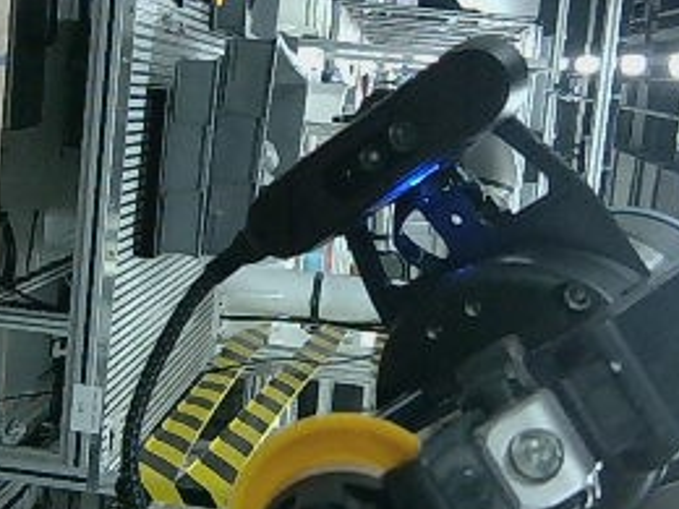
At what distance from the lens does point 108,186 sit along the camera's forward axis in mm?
1995

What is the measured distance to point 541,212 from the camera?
13.77 inches

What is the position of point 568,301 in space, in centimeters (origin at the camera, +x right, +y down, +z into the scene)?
(6.1, 1.3, 33.1)

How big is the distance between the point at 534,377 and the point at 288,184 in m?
0.10

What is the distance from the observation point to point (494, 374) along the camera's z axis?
31.6 cm

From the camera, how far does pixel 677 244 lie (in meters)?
0.42

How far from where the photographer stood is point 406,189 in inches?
14.57

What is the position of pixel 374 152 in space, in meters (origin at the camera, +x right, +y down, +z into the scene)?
(0.011, -0.031, 0.372)

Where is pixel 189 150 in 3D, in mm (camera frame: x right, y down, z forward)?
(-280, -195, 2238)

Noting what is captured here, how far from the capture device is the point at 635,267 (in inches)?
13.80

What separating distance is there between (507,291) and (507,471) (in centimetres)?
5.1

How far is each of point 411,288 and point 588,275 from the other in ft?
0.17

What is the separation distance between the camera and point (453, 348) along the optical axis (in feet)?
1.10

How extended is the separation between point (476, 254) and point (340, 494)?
8.9cm

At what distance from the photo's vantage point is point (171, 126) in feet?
7.33

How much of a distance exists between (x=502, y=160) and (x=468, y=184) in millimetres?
41

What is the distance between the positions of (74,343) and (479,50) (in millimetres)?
1746

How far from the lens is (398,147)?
368mm
